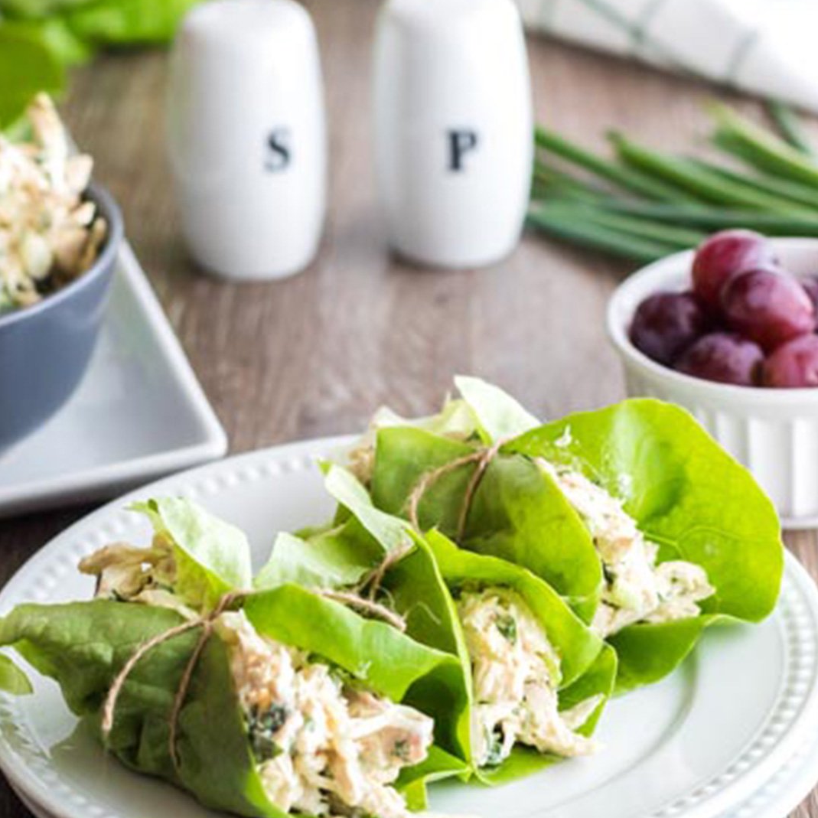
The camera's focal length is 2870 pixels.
- Can you tell whether the red grape seen at (767,307) is broader than 0.0085 m?
- Yes.
- Check which of the salt shaker seen at (247,135) and the red grape seen at (767,307) is farther from the camera. Answer in a sentence.
- That would be the salt shaker.
- camera to the lettuce wrap seen at (597,513) distance pls
Answer in metres. Tell me briefly.
- Close to 0.633 m.
